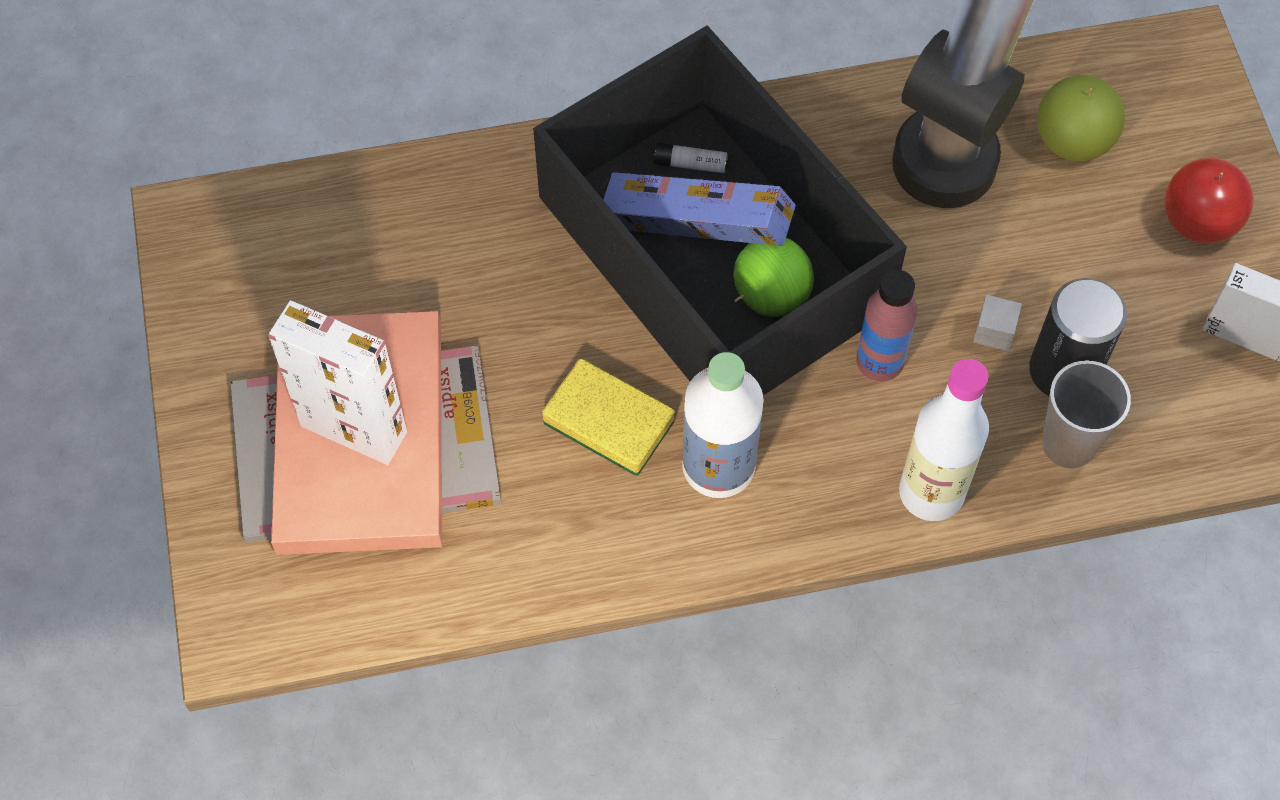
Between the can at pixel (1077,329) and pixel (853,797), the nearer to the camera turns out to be the can at pixel (1077,329).
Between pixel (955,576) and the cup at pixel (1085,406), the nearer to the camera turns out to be the cup at pixel (1085,406).
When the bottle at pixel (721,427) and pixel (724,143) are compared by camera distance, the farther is pixel (724,143).
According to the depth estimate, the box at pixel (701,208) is 1.83 m from the camera.
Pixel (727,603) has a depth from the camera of 1.77 m.
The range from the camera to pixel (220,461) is 1.82 m.
